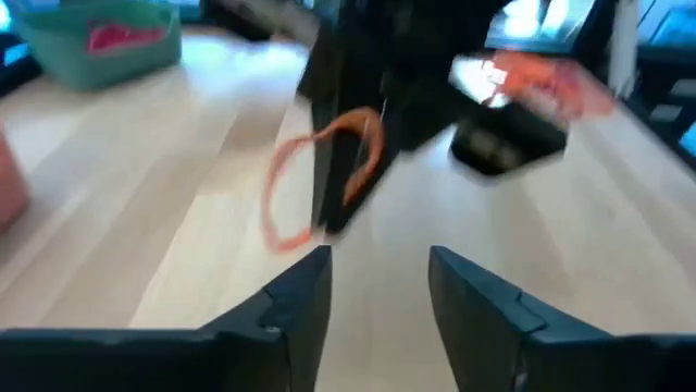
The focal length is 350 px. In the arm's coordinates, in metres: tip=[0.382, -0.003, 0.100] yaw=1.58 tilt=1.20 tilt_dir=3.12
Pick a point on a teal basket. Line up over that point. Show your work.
Teal basket: pixel (49, 38)
Where the gripper would land: (358, 391)
Gap right in the image ≈ -0.294 m
Gap up in the image ≈ 0.279 m
Image right, in the arm's axes = (cos(yaw), sin(yaw)) = (cos(1.58), sin(1.58)) = (-0.009, 1.000)
Image up, in the arm's axes = (-sin(yaw), cos(yaw)) = (-1.000, -0.009)
Move = gap right × image right + gap up × image up = -0.294 × (-0.009, 1.000) + 0.279 × (-1.000, -0.009) = (-0.276, -0.297) m
Goal = tip + move = (0.382, -0.003) + (-0.276, -0.297) = (0.106, -0.300) m
Distance to move = √((-0.276)² + (-0.297)²) = 0.405 m
Lined up to begin with (within 0.02 m)? 0.405 ≥ 0.02, so no
